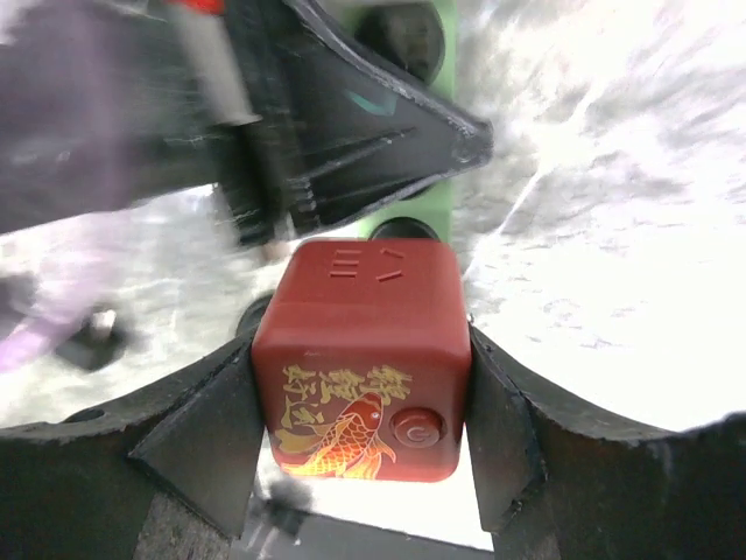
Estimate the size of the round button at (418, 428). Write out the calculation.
Actual size ~ 1.3 cm
Edge pixels: (392, 428), (442, 428)
Apparent size = 442 - 392 = 50 px
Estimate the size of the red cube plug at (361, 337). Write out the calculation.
Actual size ~ 7.1 cm
Edge pixels: (361, 240), (361, 477)
Apparent size = 477 - 240 = 237 px
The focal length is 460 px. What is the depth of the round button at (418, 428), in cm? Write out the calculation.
Depth = focal length * actual size / apparent size = 460 * 1.3 / 50 = 12.0 cm
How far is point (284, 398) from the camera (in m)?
0.119
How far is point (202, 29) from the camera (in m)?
0.115
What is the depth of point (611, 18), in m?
0.190
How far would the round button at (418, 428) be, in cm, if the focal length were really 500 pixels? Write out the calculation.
Depth = focal length * actual size / apparent size = 500 * 1.3 / 50 = 13.0 cm
